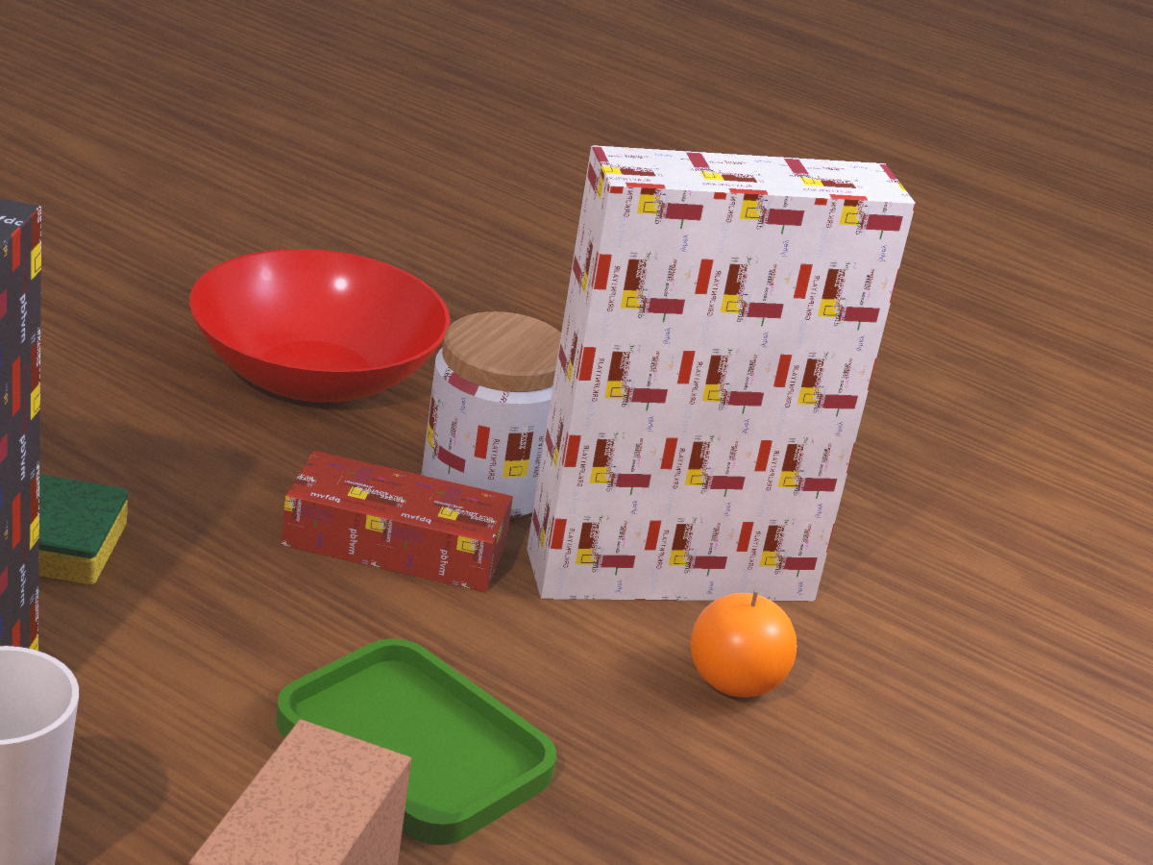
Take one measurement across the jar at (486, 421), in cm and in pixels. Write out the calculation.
True size ~ 11.5 cm
Edges: (476, 486), (503, 313)
Size in pixels = sqrt((503 - 476)**2 + (486 - 313)**2) = 175 px
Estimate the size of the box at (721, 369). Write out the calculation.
True size ~ 28.3 cm
Edges: (685, 600), (756, 156)
Size in pixels = sqrt((756 - 685)**2 + (600 - 156)**2) = 450 px
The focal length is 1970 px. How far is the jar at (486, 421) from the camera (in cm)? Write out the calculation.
Depth = focal length * true size / size in pixels = 1970 * 11.5 / 175 = 129.5 cm
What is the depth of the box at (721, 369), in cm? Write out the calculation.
Depth = focal length * true size / size in pixels = 1970 * 28.3 / 450 = 123.9 cm
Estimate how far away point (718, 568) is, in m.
1.221
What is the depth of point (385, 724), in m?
1.082
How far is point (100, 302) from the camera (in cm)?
144.9
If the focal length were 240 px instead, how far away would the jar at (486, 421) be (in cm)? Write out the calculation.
Depth = focal length * true size / size in pixels = 240 * 11.5 / 175 = 15.8 cm
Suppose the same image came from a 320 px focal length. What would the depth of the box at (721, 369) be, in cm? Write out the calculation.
Depth = focal length * true size / size in pixels = 320 * 28.3 / 450 = 20.1 cm
